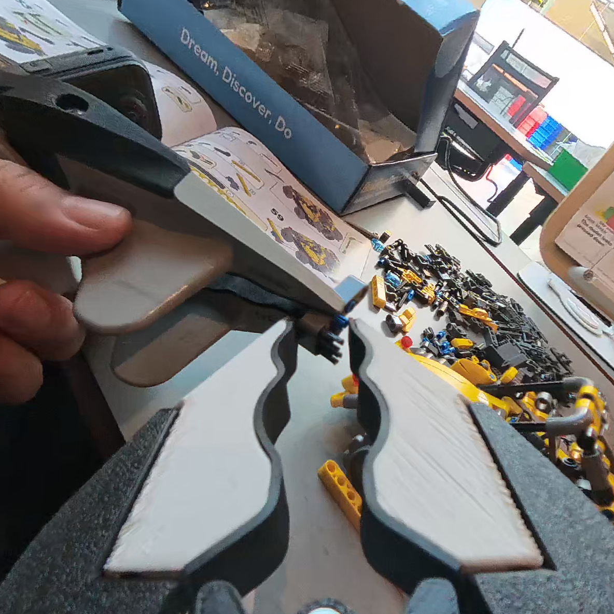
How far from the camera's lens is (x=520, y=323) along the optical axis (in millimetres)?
455

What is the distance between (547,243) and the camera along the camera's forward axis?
518mm

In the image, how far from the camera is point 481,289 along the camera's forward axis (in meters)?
0.469

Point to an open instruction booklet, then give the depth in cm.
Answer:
(261, 192), 36.0 cm

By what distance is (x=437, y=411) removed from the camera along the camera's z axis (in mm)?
90

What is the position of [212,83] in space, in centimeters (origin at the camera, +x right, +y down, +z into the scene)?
(-9.0, -21.4, 45.6)

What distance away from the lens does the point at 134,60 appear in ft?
0.706

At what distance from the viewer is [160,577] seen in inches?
2.28

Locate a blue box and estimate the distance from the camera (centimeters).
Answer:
(297, 73), 45.9 centimeters

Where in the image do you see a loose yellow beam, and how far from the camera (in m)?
(340, 492), 0.186 m

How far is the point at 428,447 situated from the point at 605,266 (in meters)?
0.554

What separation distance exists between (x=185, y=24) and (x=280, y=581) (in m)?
0.486

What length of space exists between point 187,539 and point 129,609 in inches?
0.47

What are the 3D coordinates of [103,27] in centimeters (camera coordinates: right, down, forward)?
(-18.7, -25.4, 44.6)

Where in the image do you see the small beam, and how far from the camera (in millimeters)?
(324, 340), 147 millimeters

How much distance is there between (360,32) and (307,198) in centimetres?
20.2

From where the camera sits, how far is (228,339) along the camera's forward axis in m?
0.243

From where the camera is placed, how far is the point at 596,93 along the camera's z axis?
4.885 meters
